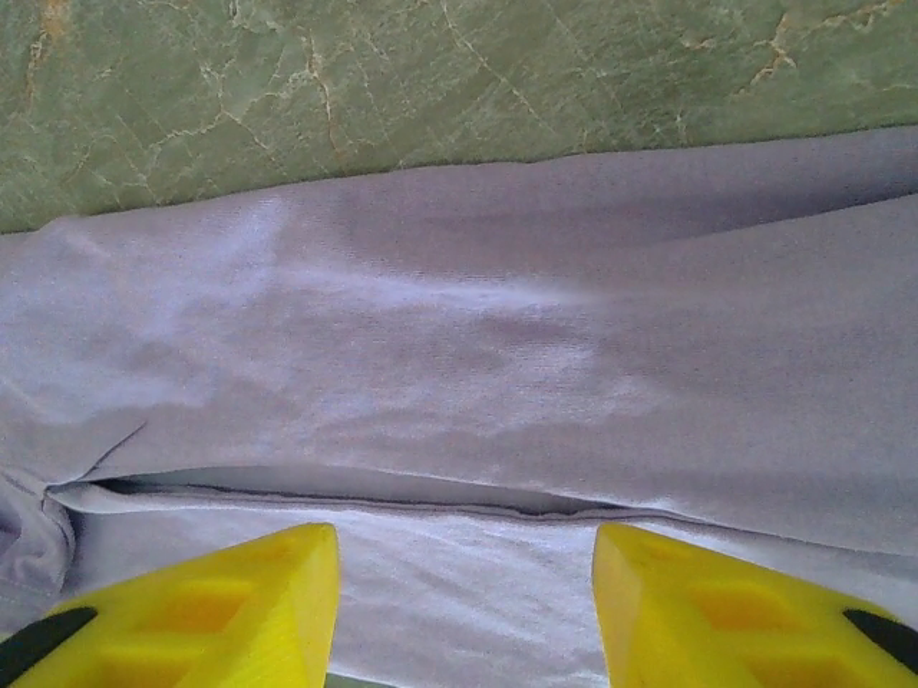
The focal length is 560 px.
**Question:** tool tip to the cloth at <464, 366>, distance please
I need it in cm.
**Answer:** 7.9 cm.

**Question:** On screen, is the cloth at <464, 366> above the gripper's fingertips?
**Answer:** Yes.

